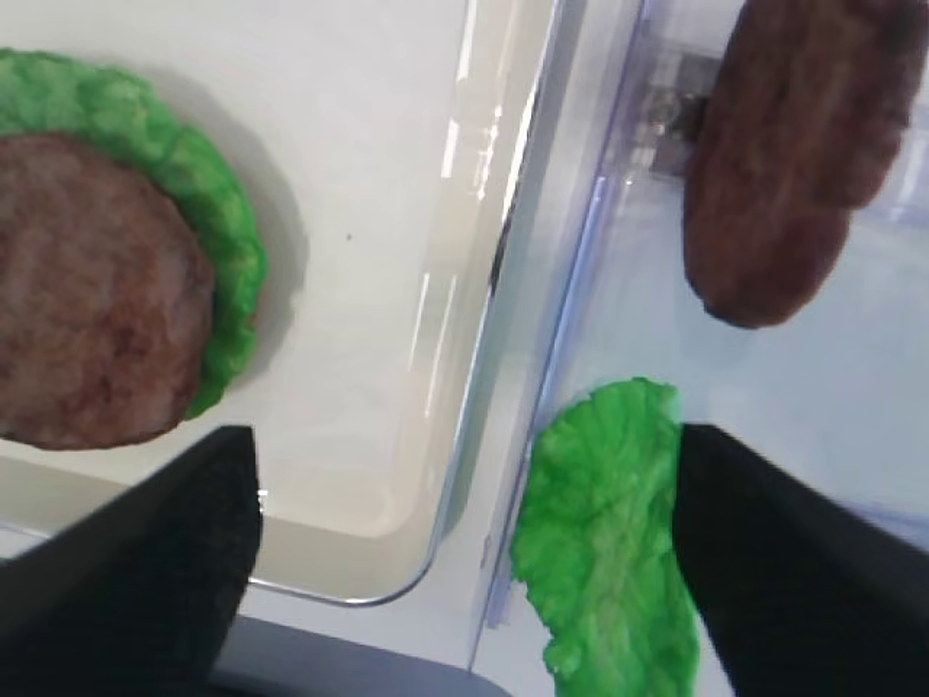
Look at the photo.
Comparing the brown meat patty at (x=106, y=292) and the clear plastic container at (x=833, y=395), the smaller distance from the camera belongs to the brown meat patty.
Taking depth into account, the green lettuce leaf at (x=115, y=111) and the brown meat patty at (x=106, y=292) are 53mm apart.
